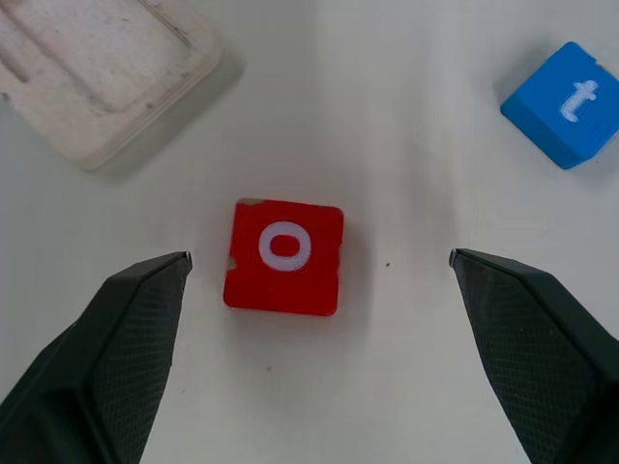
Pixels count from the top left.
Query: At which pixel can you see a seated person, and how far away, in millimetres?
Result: no seated person in view
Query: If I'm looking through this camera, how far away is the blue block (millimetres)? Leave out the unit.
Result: 123
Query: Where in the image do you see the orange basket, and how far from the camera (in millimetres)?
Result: not visible
